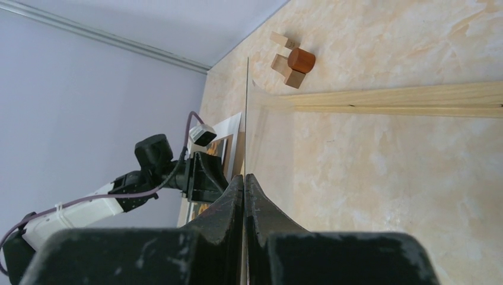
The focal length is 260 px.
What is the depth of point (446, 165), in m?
0.192
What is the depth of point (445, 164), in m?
0.193
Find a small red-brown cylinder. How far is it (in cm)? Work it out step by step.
Pixel: (301, 59)
Opposite edges: (289, 56), (313, 65)
Size in the image = √((313 - 289)² + (65 - 56)²) = 26 px
Physical size ≈ 3.8 cm
Depth = focal length · physical size / size in the image = 260 · 3.8 / 26 = 38.0 cm
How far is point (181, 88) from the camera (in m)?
1.009
